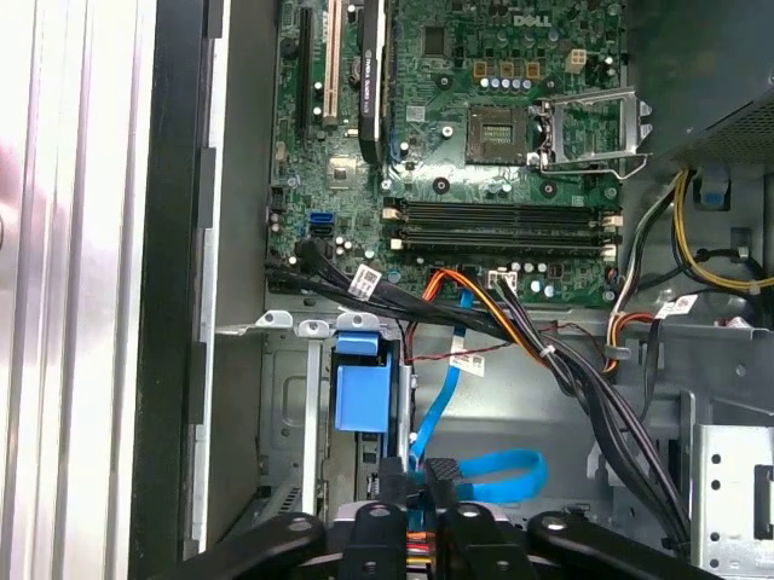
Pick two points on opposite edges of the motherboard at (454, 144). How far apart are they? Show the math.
Physical size ≈ 23.7 cm
Edges: (274, 134), (624, 155)
Size in pixels = sqrt((624 - 274)^2 + (155 - 134)^2) = 351 px
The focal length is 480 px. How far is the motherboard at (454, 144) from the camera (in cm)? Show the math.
Depth = focal length * physical size / size in pixels = 480 * 23.7 / 351 = 32.4 cm
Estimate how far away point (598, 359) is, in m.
0.330
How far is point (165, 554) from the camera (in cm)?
17.7
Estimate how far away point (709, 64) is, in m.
0.251
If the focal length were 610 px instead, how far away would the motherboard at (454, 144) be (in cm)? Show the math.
Depth = focal length * physical size / size in pixels = 610 * 23.7 / 351 = 41.2 cm
